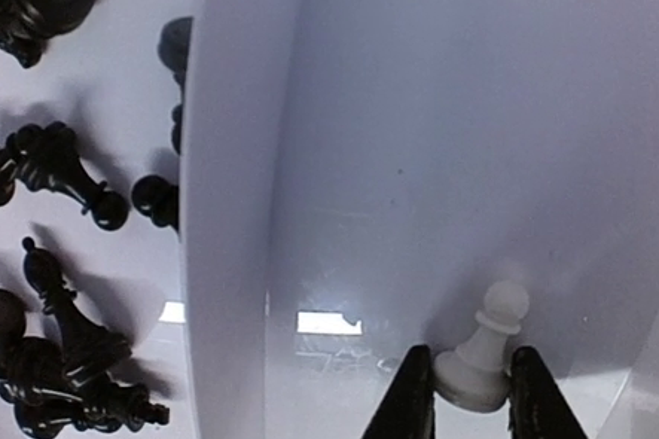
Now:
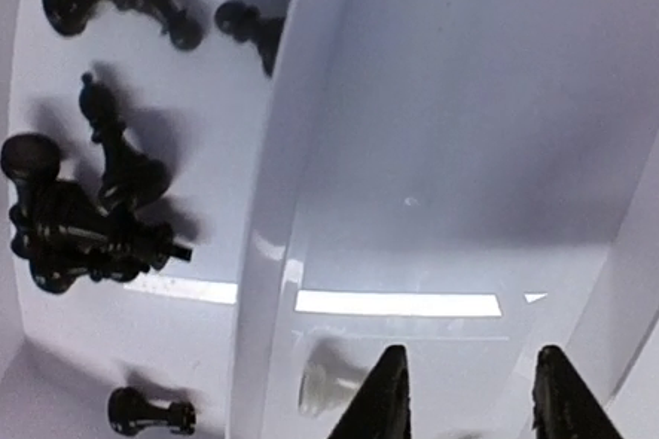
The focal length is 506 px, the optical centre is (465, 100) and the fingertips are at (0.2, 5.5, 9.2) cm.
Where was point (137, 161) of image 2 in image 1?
[97, 337]
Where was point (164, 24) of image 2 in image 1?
[83, 203]
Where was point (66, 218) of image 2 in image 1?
[39, 377]
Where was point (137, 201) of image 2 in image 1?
[103, 372]
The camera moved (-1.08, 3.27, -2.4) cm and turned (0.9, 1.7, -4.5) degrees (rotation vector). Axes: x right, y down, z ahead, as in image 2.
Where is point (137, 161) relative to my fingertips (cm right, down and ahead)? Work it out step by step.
Match in image 1: (97, 337)
Lens distortion: too large to triangulate
Depth by eye ≈ 10.4 cm
Right of the camera ≈ -7.9 cm
Down from the camera ≈ 1.5 cm
Offset = (right, down, depth) − fingertips = (-7.9, 1.5, 10.4) − (0.2, 5.5, 9.2) = (-8.1, -4.0, 1.2) cm
Between the fingers? no
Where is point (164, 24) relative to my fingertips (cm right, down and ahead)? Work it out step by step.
Match in image 1: (83, 203)
Lens distortion: too large to triangulate
Depth by eye ≈ 10.1 cm
Right of the camera ≈ -6.9 cm
Down from the camera ≈ -1.7 cm
Offset = (right, down, depth) − fingertips = (-6.9, -1.7, 10.1) − (0.2, 5.5, 9.2) = (-7.1, -7.2, 0.9) cm
Between the fingers? no
